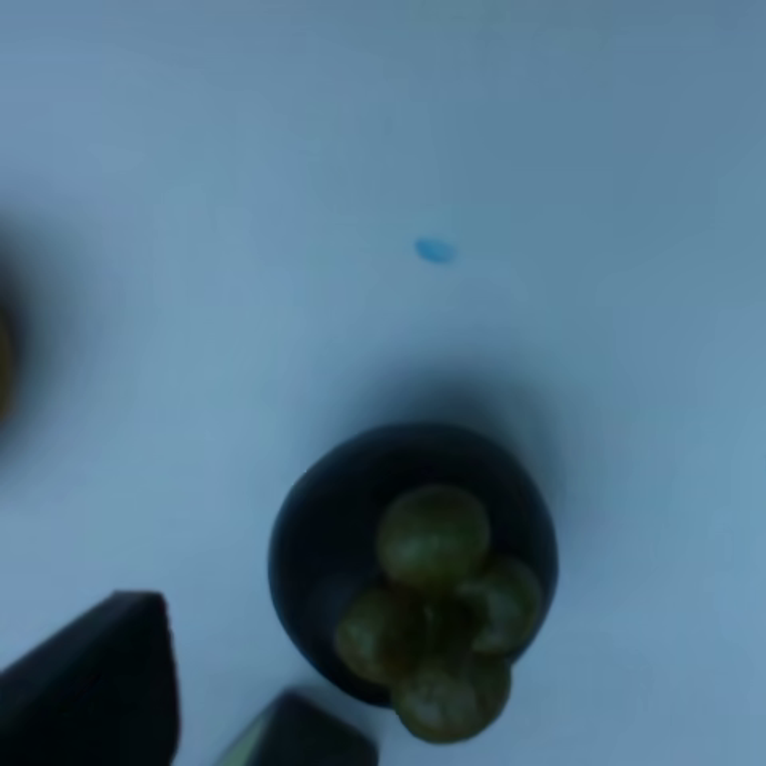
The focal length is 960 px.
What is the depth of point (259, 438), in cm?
24.4
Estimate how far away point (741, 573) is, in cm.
26.0
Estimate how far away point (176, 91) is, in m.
0.219
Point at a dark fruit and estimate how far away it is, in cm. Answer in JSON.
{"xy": [434, 530], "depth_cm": 19.1}
